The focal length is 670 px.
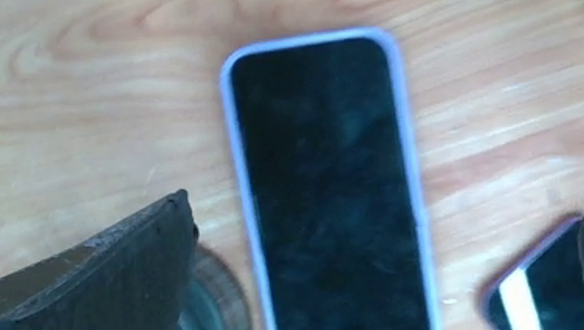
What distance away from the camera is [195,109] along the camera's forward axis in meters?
0.299

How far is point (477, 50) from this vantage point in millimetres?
296

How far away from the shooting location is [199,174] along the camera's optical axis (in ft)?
0.994

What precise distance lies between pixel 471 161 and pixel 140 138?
0.148m

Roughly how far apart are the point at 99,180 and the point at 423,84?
147 mm

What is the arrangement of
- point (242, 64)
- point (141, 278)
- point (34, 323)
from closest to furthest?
point (34, 323), point (141, 278), point (242, 64)

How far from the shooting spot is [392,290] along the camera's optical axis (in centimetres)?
29.9

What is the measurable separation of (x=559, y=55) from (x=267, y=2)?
0.136 m

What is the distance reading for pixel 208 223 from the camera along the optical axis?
0.306 meters

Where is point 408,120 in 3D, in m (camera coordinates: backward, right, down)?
(-0.292, 0.052, -0.020)

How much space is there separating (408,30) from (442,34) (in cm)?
1.6

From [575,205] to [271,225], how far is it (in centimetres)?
14.3

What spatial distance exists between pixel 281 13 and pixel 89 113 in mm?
92

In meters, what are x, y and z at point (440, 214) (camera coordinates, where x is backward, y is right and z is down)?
(-0.306, 0.069, 0.023)

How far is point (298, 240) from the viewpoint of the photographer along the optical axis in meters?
0.295

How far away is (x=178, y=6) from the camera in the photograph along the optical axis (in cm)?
29.3

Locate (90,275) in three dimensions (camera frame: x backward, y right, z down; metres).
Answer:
(-0.103, -0.028, 0.016)

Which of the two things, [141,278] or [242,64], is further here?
[242,64]

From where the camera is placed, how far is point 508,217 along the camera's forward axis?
306 mm

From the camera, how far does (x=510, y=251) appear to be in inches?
12.13

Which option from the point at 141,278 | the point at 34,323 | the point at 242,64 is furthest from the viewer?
the point at 242,64

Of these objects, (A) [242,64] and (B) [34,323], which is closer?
(B) [34,323]
